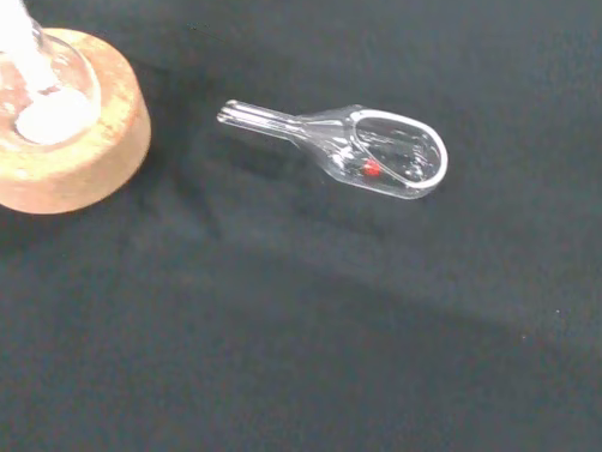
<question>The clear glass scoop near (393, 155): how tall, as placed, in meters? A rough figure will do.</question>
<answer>about 0.03 meters</answer>
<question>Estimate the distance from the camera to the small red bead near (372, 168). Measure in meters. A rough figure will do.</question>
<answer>about 0.33 meters</answer>
